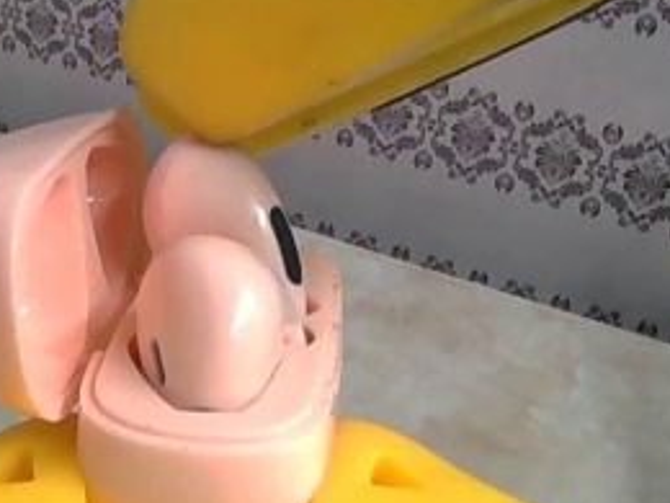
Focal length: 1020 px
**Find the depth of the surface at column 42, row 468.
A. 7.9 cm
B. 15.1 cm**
A

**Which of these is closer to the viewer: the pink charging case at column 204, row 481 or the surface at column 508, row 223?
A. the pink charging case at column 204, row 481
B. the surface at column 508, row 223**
A

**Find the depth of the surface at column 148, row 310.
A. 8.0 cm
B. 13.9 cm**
A

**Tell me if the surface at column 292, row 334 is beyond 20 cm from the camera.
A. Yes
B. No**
B

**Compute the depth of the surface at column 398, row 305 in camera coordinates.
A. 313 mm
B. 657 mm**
B

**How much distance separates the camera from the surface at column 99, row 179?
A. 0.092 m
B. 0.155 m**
A

